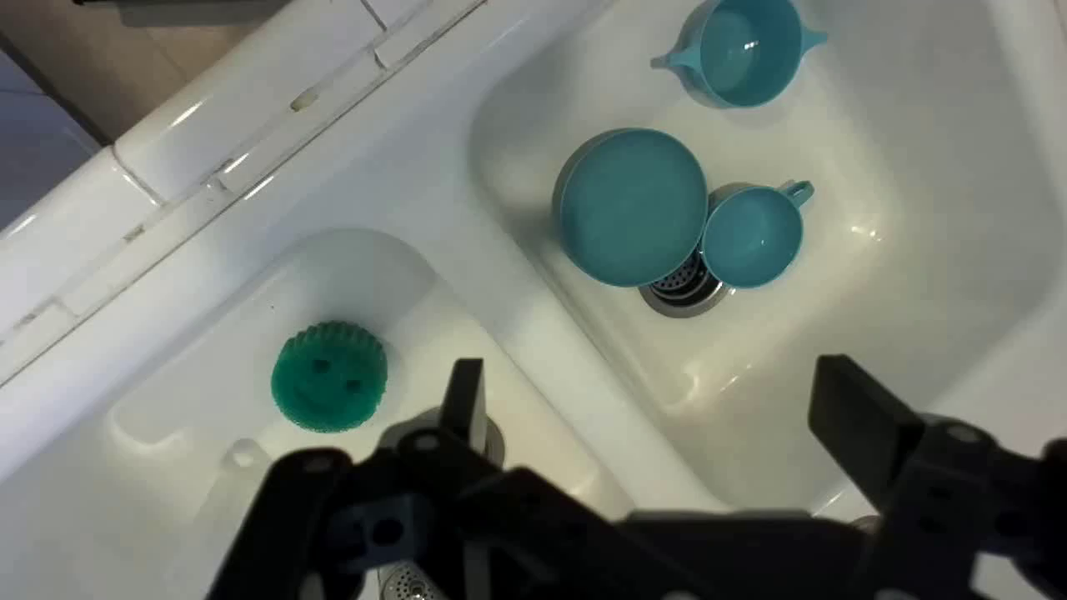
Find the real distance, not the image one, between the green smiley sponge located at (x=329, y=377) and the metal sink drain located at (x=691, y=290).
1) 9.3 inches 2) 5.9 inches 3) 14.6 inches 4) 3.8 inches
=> 3
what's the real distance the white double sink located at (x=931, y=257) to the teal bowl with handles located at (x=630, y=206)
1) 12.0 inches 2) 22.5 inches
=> 1
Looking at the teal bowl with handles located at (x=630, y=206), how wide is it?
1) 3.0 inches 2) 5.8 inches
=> 2
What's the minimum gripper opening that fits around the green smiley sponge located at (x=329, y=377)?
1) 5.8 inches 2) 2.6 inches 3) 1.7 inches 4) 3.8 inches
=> 4
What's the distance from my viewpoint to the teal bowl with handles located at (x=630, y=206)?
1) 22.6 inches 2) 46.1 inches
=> 1
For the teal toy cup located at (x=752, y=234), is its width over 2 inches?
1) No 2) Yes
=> 2
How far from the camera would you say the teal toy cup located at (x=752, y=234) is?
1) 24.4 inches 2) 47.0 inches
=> 1
